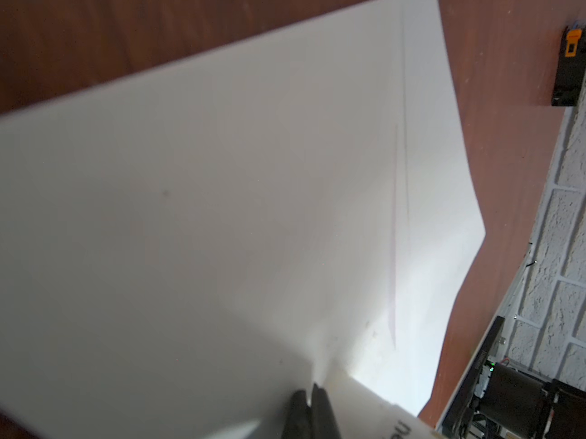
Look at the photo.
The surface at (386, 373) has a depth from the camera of 6 inches.
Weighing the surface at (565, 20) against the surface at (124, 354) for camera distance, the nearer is the surface at (124, 354).
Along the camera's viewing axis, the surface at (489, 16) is 5 inches out.
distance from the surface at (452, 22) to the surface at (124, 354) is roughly 5 inches
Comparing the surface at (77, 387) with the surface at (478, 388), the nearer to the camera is the surface at (77, 387).
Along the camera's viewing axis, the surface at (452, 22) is 4 inches out.
